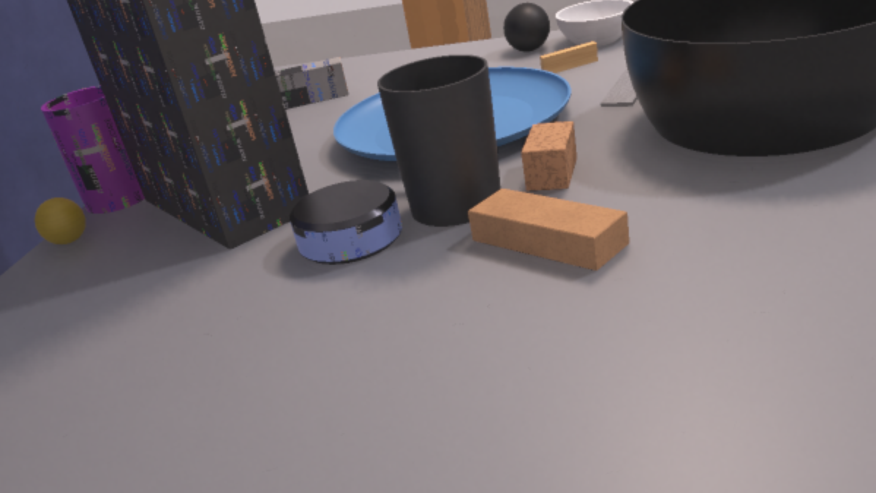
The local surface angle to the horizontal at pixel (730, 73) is 87 deg.
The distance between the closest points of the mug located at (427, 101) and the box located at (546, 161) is 0.019 meters.
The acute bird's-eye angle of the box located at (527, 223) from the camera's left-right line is 42 deg.
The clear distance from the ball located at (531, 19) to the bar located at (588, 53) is 0.073 meters.
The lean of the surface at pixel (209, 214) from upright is 1 deg.
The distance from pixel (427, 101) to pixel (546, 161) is 0.120 meters.
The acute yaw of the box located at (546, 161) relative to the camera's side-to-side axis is 76 deg.
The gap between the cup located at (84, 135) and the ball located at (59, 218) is 0.037 meters.
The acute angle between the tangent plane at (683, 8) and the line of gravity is 4 deg.
